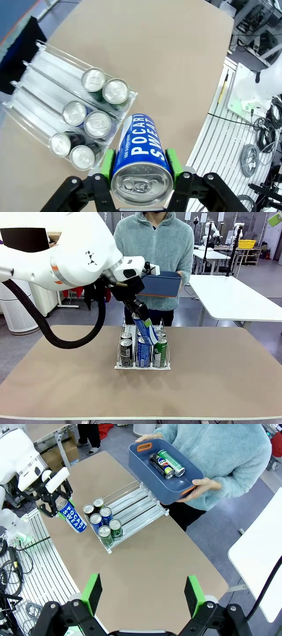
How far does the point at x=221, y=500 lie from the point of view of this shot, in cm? 205.2cm
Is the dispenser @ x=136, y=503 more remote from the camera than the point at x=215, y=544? No
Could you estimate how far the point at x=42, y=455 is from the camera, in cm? 168.7cm
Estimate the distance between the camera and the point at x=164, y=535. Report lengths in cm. 79.5cm
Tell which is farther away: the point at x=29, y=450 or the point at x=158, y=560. The point at x=158, y=560
